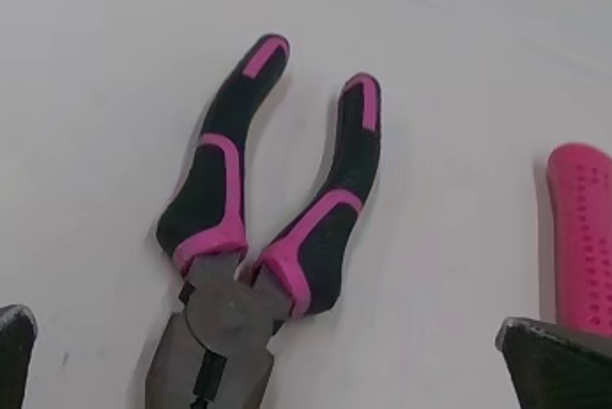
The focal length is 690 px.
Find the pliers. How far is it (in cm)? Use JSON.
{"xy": [207, 378], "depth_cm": 15.5}
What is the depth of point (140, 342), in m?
0.171
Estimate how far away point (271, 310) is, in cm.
16.9
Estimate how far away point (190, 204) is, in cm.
18.1
